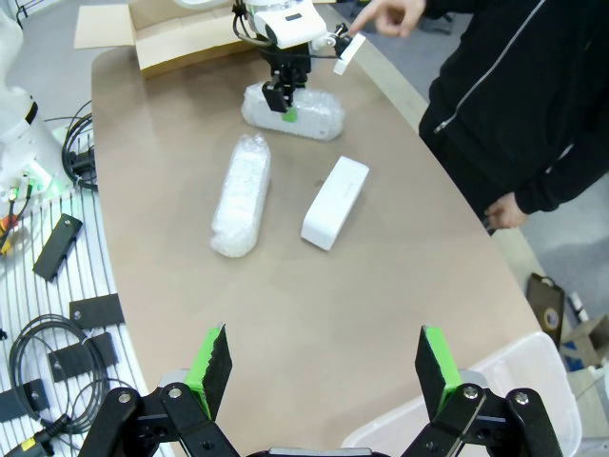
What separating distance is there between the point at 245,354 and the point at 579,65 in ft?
2.261

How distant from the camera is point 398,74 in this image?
207.0cm

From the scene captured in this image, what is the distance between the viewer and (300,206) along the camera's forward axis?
0.544 metres

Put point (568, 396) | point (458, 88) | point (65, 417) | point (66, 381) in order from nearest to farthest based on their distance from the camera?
point (568, 396)
point (65, 417)
point (66, 381)
point (458, 88)

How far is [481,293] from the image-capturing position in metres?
0.507

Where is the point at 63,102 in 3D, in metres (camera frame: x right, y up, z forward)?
(-1.595, 0.889, 1.778)

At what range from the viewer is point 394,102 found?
76.40 inches

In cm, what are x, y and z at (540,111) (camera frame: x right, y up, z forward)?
(42.4, 22.4, 49.1)

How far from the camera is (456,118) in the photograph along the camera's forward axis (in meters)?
0.664

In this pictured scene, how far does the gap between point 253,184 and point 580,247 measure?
225.7 centimetres

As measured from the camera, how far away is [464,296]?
1.647ft

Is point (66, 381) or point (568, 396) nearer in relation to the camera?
point (568, 396)

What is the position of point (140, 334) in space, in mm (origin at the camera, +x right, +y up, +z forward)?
(-228, -137, 433)

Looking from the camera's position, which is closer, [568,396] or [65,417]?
[568,396]

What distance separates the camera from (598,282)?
1631 millimetres

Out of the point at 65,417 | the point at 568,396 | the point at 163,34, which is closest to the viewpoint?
the point at 568,396

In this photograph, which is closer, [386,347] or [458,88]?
[386,347]

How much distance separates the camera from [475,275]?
0.521 m

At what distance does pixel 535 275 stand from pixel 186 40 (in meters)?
1.848

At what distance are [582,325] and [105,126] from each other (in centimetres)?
218.2

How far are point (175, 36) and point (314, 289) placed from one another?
53.9cm

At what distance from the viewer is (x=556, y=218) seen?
1802 millimetres

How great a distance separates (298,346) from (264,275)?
0.111 metres
